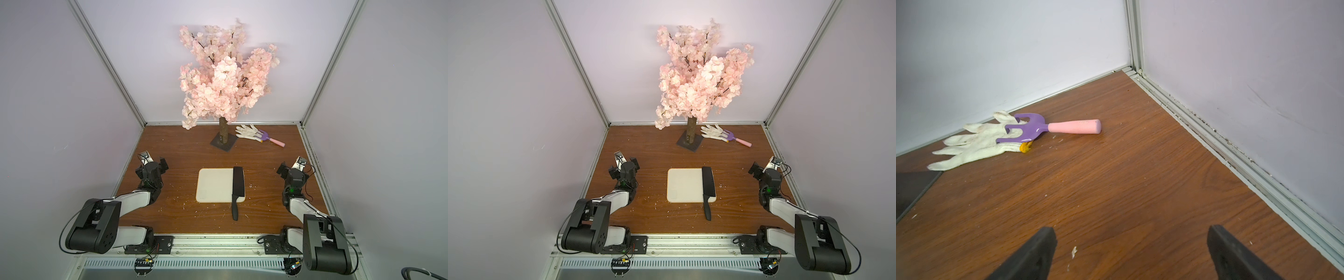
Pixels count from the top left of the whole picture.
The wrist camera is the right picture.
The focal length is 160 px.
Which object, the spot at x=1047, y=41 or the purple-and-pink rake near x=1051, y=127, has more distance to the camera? The spot at x=1047, y=41 lies farther out.
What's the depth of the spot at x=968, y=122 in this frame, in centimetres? 42.2 cm or so.
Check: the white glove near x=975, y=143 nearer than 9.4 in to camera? No.
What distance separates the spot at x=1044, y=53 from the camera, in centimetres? That's 41.4 cm.
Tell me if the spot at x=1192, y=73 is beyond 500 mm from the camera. No.
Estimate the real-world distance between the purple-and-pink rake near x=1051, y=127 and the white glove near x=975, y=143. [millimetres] I get 177 mm.
